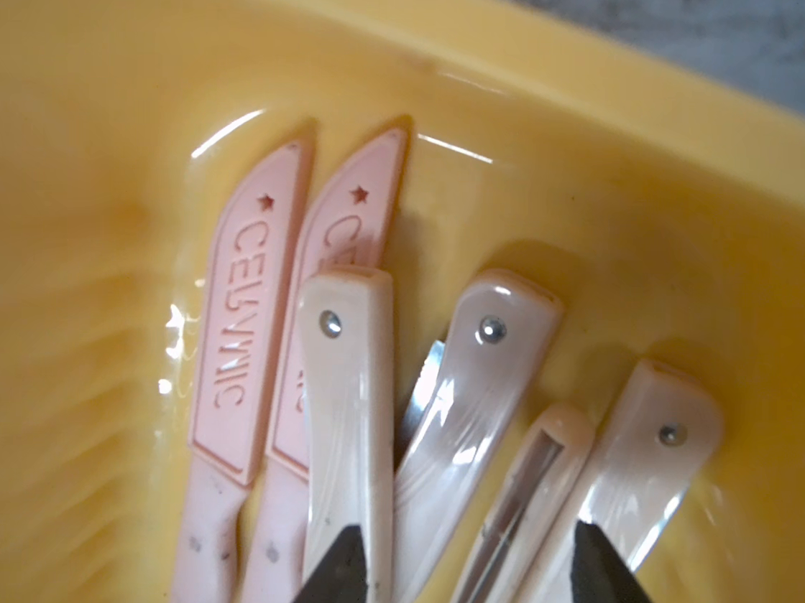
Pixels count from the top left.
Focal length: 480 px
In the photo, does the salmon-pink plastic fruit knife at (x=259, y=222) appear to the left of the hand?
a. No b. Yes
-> b
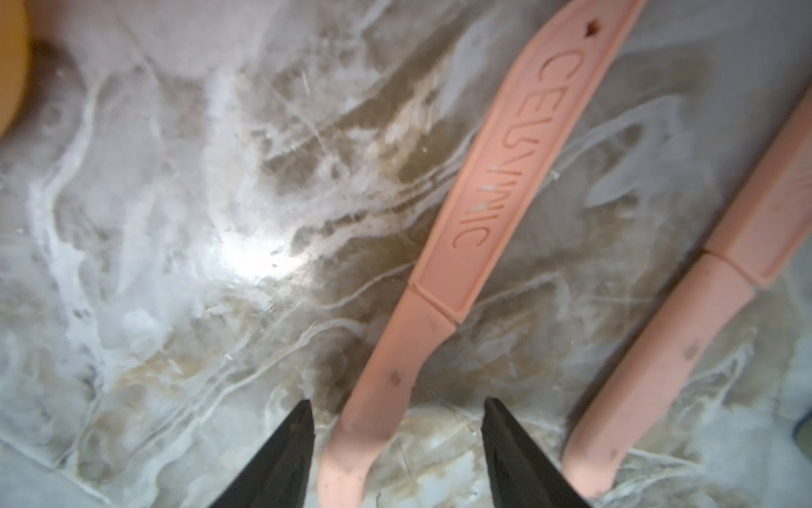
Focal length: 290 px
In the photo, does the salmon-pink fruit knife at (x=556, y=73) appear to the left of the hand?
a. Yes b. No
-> b
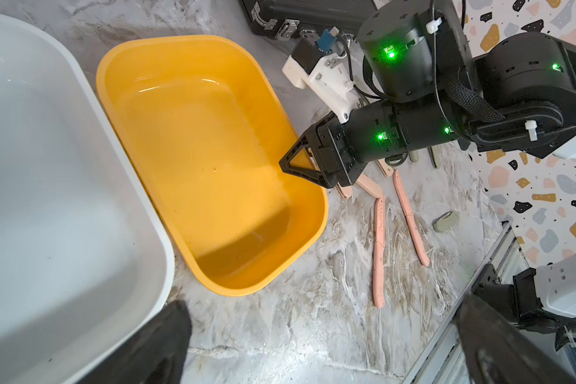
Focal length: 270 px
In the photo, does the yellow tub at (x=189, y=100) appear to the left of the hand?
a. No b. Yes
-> b
